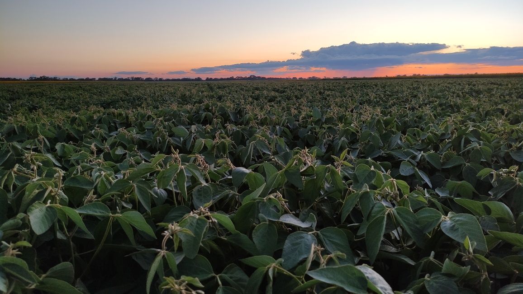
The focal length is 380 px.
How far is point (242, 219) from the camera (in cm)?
87.5
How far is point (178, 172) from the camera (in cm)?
96.4
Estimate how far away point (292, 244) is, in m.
0.752
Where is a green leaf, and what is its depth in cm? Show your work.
Pixel: (374, 236)
Endpoints: (369, 261), (379, 216)
Apparent size = √((379 − 369)² + (261 − 216)²) = 46 px
Real size ≈ 9.7 cm
Distance from the camera = focal length × real size ÷ apparent size = 380 × 9.7 ÷ 46 = 80.1 cm
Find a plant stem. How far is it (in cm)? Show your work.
Pixel: (99, 246)
Endpoints: (80, 278), (113, 217)
Apparent size = √((113 − 80)² + (278 − 217)²) = 69 px
Real size ≈ 15.0 cm
Distance from the camera = focal length × real size ÷ apparent size = 380 × 15.0 ÷ 69 = 82.6 cm
